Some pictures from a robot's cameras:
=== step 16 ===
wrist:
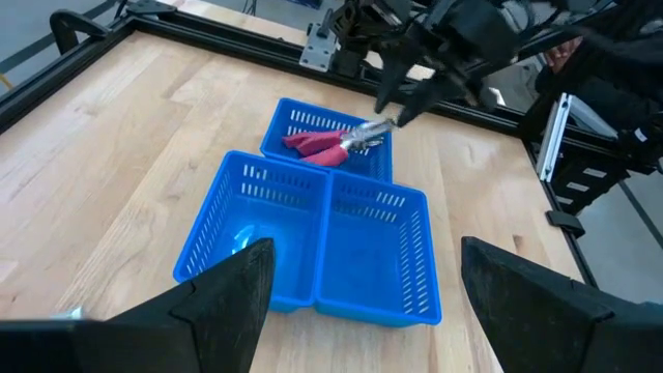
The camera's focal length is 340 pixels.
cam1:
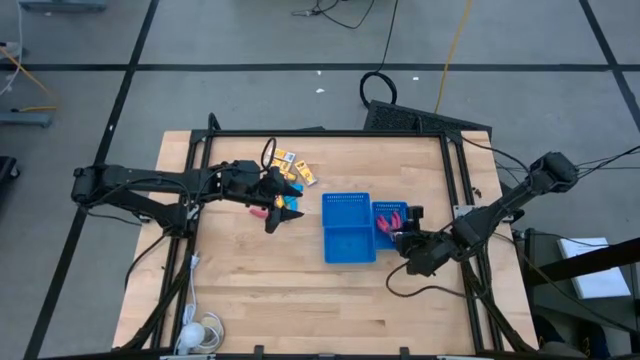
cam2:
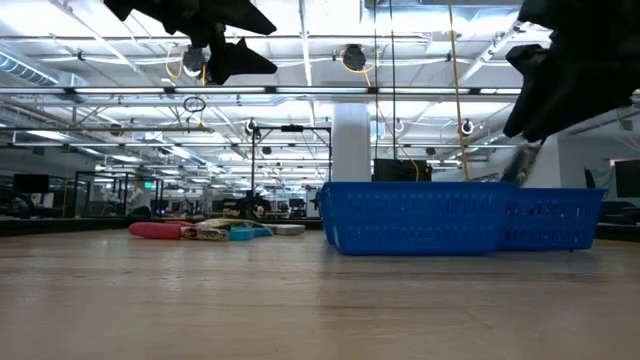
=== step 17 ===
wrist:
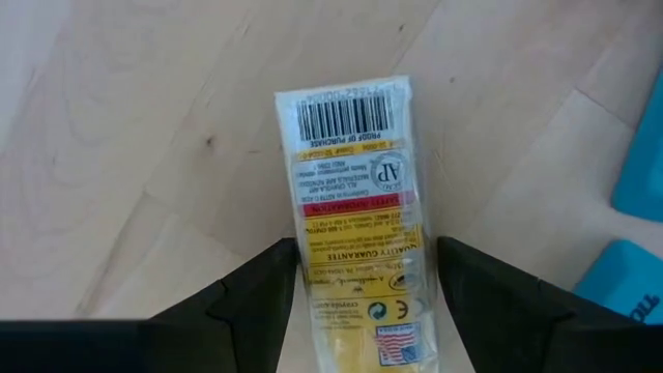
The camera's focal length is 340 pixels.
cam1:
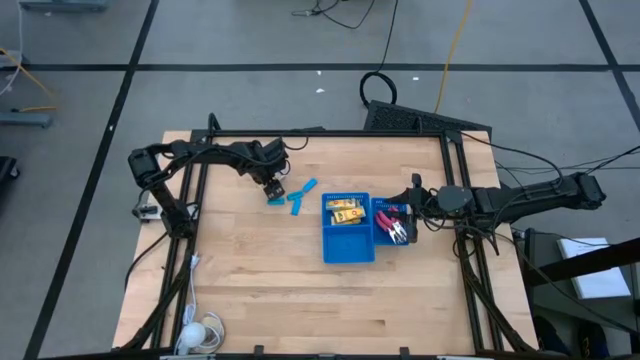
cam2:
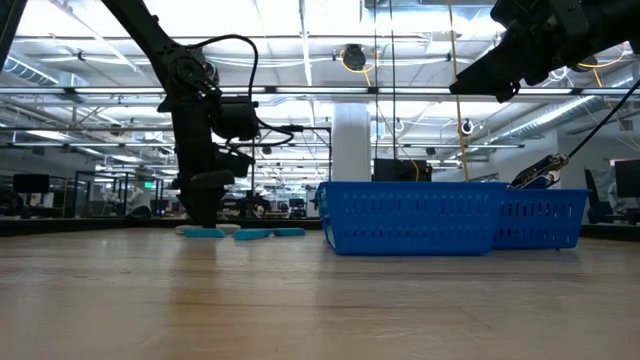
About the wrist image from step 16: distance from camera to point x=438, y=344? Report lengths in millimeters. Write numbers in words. three hundred twenty-seven millimetres
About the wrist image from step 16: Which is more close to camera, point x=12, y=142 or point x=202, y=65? point x=12, y=142
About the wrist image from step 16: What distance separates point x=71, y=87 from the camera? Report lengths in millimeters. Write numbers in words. four hundred thirty-two millimetres
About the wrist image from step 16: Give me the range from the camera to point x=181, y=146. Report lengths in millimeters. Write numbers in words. four hundred thirteen millimetres
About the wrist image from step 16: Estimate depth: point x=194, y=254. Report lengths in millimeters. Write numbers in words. two hundred eighty-two millimetres
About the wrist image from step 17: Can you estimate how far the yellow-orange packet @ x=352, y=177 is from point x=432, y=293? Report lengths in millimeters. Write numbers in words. forty-one millimetres
